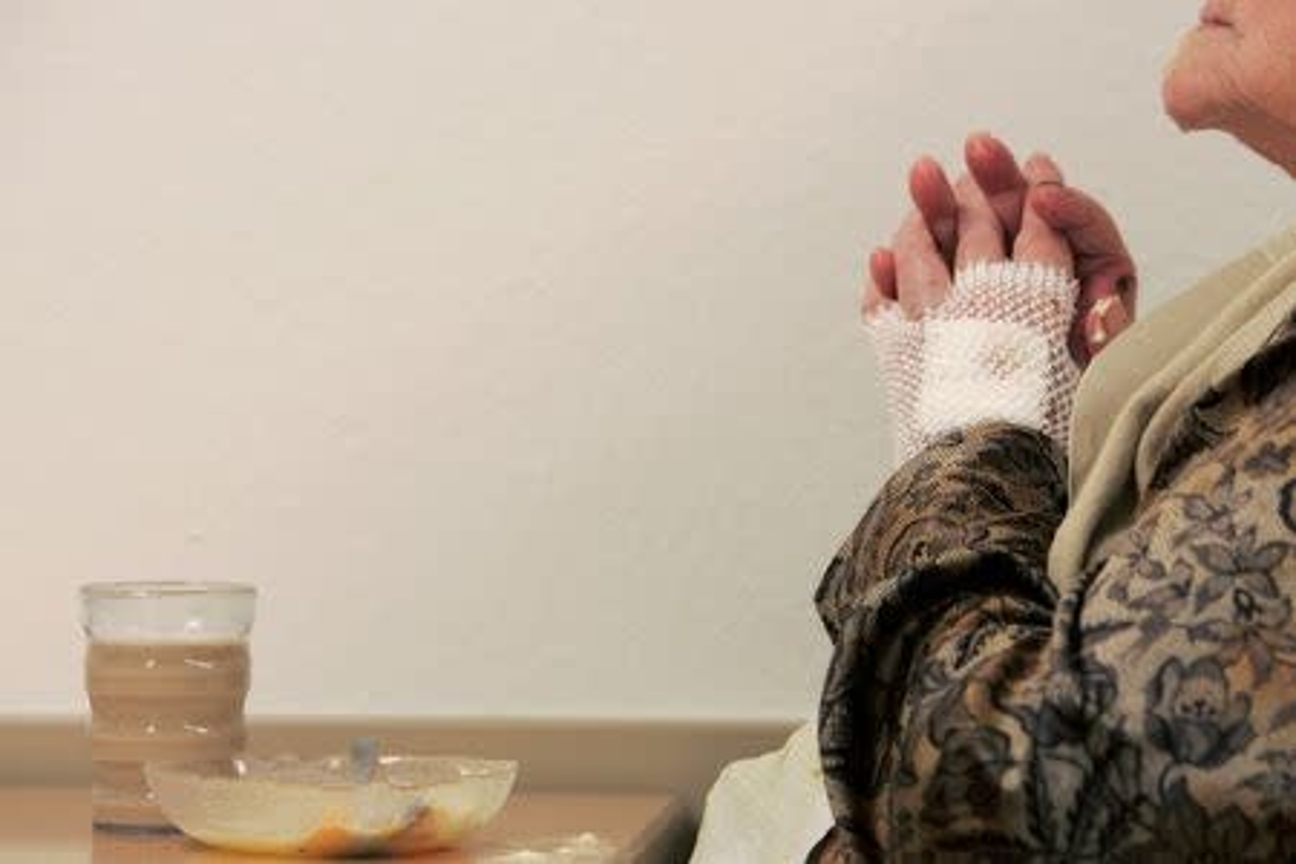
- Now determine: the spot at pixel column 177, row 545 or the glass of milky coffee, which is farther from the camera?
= spot at pixel column 177, row 545
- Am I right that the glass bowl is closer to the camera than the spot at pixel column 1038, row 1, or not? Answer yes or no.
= Yes
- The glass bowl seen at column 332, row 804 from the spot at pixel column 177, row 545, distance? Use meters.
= 0.37
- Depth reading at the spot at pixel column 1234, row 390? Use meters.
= 1.23
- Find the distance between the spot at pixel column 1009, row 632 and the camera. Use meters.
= 1.23
